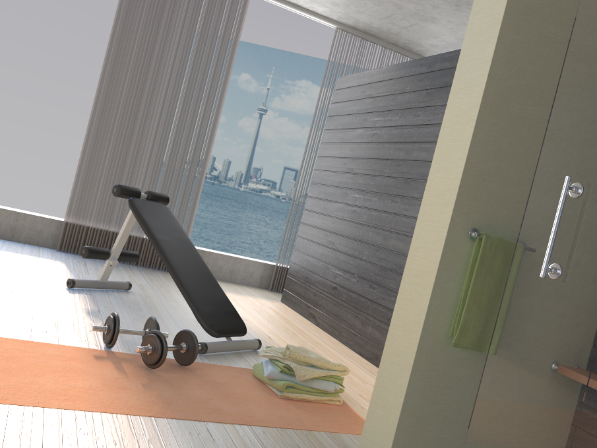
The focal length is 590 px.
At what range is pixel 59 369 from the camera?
2395 mm

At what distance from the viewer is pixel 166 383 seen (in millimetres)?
2564

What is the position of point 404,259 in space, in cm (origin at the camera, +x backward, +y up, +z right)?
(-384, -23, 69)

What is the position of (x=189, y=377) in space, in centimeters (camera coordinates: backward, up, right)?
(-272, -71, -50)

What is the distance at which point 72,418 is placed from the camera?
1998 mm

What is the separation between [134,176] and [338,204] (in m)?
1.86

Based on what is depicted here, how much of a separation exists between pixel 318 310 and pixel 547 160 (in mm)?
3133

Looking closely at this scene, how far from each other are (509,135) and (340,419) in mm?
1443

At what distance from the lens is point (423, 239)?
2240 mm

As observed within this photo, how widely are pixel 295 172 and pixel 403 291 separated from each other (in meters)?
32.7

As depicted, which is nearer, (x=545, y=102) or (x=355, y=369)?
(x=545, y=102)

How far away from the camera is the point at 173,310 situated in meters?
3.98

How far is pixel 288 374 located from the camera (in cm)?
279

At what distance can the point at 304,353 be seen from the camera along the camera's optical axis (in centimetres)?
286

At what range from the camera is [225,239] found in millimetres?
35274

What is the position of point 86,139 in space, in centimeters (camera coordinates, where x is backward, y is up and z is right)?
(-505, 73, -184)

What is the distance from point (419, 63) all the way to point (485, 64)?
2140mm

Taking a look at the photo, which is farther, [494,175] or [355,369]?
[355,369]

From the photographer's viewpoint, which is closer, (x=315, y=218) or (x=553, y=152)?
(x=553, y=152)

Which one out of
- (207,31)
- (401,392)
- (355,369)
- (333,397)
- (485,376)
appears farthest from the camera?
(207,31)

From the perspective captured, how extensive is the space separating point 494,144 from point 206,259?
12.9 feet

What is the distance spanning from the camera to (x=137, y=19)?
16.7ft

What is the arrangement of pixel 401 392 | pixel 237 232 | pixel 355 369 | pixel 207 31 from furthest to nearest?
pixel 237 232 → pixel 207 31 → pixel 355 369 → pixel 401 392
